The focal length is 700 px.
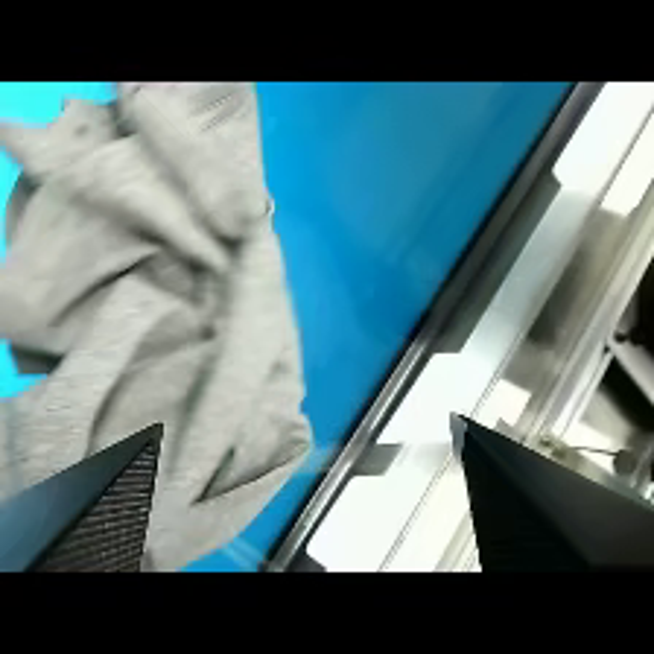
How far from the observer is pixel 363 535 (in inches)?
17.46

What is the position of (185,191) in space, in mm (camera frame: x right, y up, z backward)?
(-61, 75, -359)

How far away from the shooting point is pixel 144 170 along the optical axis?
0.34m

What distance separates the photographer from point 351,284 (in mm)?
443

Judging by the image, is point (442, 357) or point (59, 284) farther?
point (442, 357)

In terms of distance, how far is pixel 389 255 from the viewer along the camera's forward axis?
45.9 cm

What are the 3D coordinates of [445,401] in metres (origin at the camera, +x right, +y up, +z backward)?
(0.094, -0.043, -0.472)

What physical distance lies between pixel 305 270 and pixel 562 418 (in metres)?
0.23

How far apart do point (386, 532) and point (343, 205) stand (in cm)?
21.0

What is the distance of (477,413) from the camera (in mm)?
487

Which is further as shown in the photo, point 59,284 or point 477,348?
point 477,348

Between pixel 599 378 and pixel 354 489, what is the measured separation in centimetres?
21.6

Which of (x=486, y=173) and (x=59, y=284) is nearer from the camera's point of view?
(x=59, y=284)

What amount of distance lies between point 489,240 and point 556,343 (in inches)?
3.77

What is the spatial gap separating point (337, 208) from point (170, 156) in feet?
0.39

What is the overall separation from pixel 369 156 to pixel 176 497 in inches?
9.34

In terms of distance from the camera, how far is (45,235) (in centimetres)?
31.6

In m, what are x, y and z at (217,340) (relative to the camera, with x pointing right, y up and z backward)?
(-0.049, -0.001, -0.391)

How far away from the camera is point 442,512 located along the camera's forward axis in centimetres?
47.8

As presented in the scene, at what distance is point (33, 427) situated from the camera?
0.34 meters

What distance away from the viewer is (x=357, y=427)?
460mm
